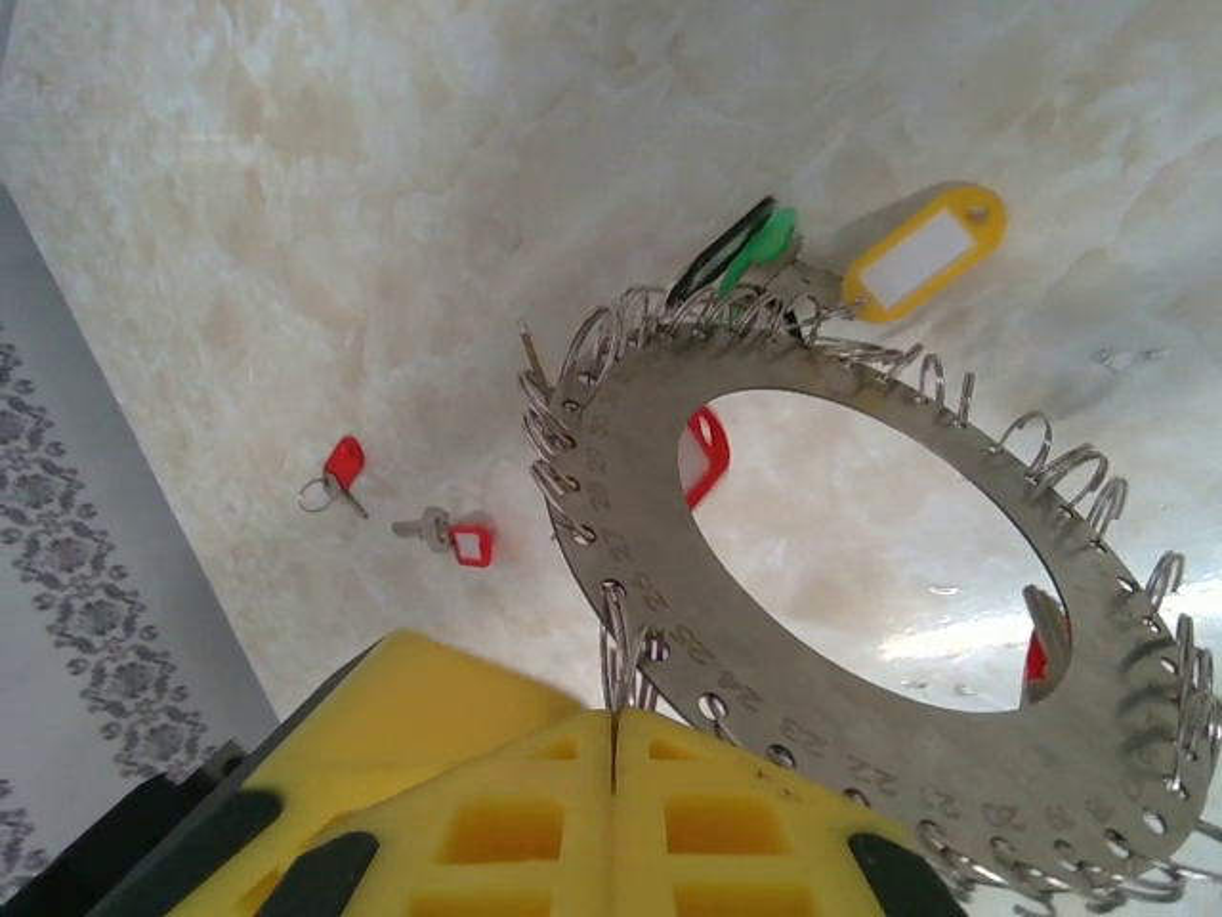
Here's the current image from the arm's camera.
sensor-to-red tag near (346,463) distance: 448 mm
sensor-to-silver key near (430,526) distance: 416 mm
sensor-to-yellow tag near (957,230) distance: 215 mm
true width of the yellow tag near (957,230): 23 mm
